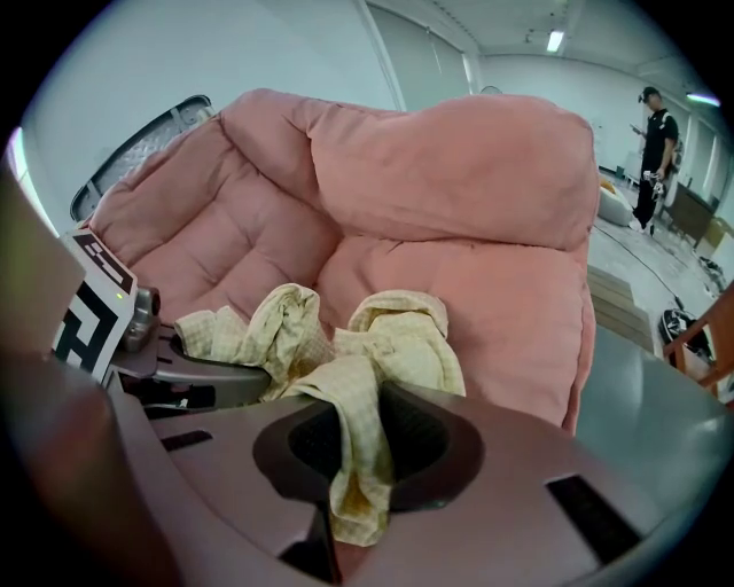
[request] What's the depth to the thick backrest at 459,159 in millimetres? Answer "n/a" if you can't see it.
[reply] 135 millimetres
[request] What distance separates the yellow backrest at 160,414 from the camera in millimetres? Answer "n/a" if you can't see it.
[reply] n/a
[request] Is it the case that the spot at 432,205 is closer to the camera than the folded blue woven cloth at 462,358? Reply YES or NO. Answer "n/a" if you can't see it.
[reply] n/a
